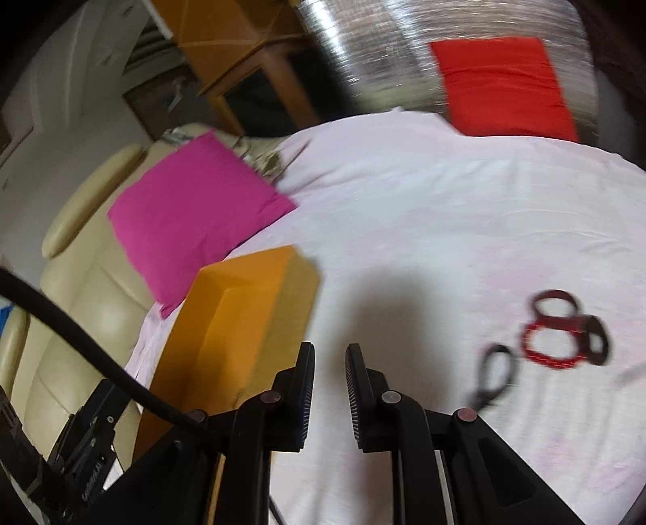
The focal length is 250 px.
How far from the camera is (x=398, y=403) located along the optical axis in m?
0.07

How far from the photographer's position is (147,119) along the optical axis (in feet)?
8.65

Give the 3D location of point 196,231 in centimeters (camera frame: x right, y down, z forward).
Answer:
(-26.6, -11.0, 45.0)

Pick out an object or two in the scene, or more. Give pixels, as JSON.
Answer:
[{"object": "red beaded bracelet", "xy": [551, 341]}]

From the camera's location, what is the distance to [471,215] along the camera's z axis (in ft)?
0.91

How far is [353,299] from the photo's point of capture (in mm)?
280

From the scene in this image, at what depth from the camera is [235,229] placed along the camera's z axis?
1.567 ft

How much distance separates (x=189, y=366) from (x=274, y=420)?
0.33m

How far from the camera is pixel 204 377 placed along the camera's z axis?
30.2 cm

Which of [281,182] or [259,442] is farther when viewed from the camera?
[281,182]

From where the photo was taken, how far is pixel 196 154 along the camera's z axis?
1.616 ft

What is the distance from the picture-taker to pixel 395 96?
2.318 ft

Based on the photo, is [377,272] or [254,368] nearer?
[254,368]

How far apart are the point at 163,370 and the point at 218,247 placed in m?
0.27

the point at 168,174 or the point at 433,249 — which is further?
the point at 168,174

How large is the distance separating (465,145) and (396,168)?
16.5 cm

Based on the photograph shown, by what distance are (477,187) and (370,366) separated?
304mm

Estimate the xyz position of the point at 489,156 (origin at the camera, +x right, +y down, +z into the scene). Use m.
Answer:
(0.301, -0.237, 0.343)
